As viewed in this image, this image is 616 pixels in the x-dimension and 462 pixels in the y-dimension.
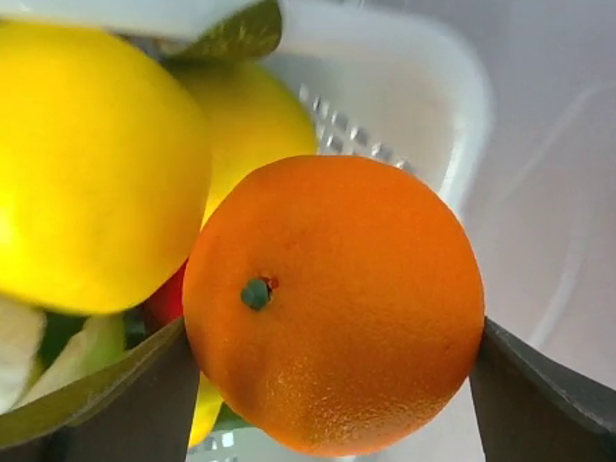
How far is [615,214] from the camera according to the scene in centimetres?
15.5

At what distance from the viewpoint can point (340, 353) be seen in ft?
0.363

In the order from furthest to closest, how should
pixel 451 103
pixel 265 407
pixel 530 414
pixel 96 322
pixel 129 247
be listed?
1. pixel 96 322
2. pixel 451 103
3. pixel 129 247
4. pixel 265 407
5. pixel 530 414

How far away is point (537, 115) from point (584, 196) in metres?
0.035

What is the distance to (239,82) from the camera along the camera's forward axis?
19.1 centimetres

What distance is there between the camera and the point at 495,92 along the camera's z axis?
20.4 centimetres

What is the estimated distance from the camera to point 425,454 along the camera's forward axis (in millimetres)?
235

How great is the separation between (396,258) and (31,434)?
7.3 centimetres

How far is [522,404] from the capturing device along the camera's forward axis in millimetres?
101

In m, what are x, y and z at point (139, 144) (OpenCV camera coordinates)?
(-0.040, -0.020, 0.133)

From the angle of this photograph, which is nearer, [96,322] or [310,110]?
[96,322]

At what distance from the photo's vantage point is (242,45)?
132 mm

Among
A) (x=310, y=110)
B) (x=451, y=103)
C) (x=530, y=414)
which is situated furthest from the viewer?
(x=310, y=110)

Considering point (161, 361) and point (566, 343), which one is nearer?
point (161, 361)

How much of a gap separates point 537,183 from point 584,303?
44 millimetres

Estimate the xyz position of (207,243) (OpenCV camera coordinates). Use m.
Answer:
(-0.023, 0.003, 0.125)

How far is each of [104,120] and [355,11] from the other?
0.216ft

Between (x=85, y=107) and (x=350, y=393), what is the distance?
86 millimetres

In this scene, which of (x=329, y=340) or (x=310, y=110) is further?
(x=310, y=110)

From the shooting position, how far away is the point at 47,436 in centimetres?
7.3

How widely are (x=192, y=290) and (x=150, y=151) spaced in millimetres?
36

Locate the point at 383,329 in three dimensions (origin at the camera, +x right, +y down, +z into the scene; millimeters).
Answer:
(16, 21, 111)

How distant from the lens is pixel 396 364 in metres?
0.112
